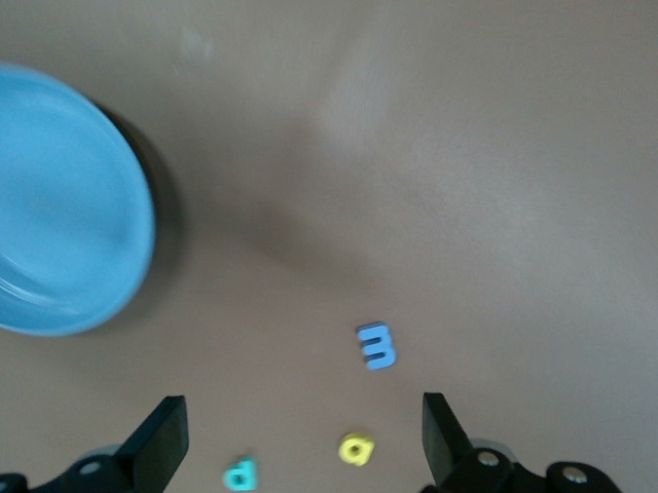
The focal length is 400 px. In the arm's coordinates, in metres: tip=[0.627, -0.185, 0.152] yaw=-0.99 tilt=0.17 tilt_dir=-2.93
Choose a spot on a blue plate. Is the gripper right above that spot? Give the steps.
Blue plate: at (62, 215)
Spot straight below the gripper: (331, 278)
Error right in the picture ≈ -0.216 m
Error up in the picture ≈ 0.055 m
Picture right, in the arm's axes = (cos(yaw), sin(yaw)) = (cos(-0.99), sin(-0.99)) = (0.549, -0.836)
Picture up, in the arm's axes = (-sin(yaw), cos(yaw)) = (0.836, 0.549)
Move = error right * picture right + error up * picture up = -0.216 * (0.549, -0.836) + 0.055 * (0.836, 0.549) = (-0.073, 0.211) m
Target = tip + move = (0.627, -0.185) + (-0.073, 0.211) = (0.554, 0.026) m
Distance to move = sqrt((-0.073)^2 + 0.211^2) = 0.223 m
Lined up (within 0.02 m)? 0.223 >= 0.02, so no
